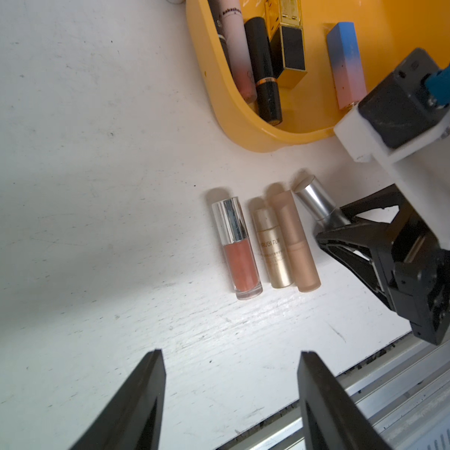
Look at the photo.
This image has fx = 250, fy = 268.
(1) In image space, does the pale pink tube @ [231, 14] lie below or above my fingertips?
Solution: above
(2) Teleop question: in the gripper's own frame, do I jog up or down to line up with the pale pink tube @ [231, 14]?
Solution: up
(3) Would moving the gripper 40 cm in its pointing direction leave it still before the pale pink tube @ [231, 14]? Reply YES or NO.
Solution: NO
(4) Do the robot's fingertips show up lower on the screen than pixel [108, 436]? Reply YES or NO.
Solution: NO
